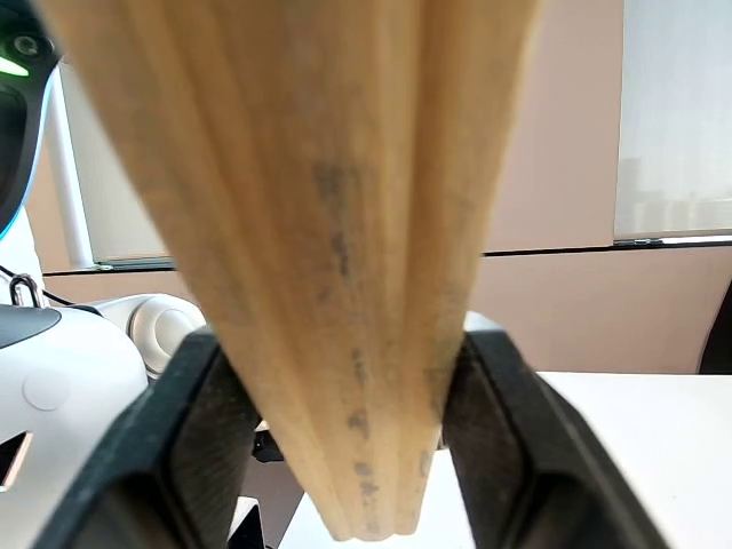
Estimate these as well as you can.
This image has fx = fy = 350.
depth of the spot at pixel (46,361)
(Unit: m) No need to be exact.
0.16 m
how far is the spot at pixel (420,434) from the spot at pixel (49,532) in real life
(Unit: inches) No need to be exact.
3 in
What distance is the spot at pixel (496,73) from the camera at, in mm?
38 mm
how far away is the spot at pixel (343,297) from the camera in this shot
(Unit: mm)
55 mm
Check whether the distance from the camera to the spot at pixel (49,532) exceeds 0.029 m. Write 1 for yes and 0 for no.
1
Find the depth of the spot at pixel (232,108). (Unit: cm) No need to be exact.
4 cm
